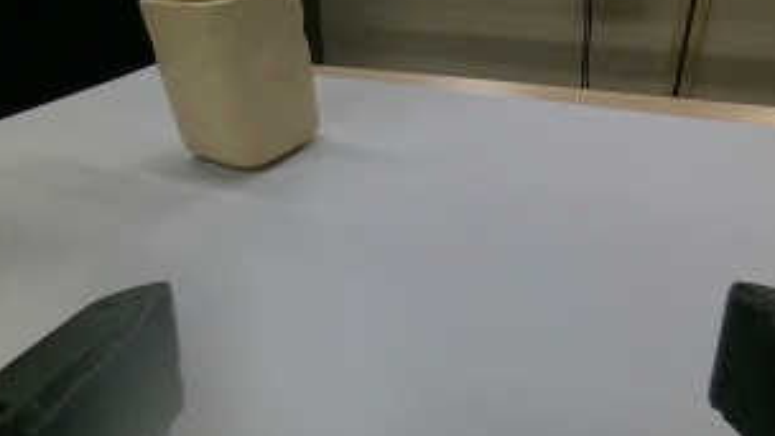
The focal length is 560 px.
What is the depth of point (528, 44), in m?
1.466
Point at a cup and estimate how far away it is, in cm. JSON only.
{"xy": [225, 24], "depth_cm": 32.2}
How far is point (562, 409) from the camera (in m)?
0.192
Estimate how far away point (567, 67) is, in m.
1.451
